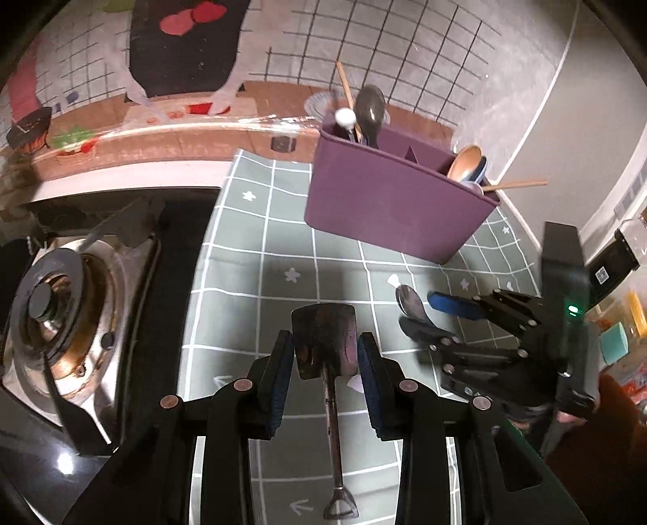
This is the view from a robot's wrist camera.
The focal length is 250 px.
<question>What is the depth value of the spot at <360, 167>? (in mm)</question>
<answer>195</answer>
<question>Which is at a greater distance from the camera, the spot at <364, 81> or the spot at <249, 276>?</question>
<answer>spot at <364, 81></answer>
<question>Is the spot at <453, 216> out past 100 millimeters from the camera? Reply YES or NO.</question>
<answer>YES.</answer>
<question>Identify whichever of the spot at <531, 213> and the spot at <363, 61> lies farther from the camera.</question>
<answer>spot at <531, 213></answer>
<question>Camera distance of the spot at <500, 399>? (in mm)</question>
<answer>108</answer>
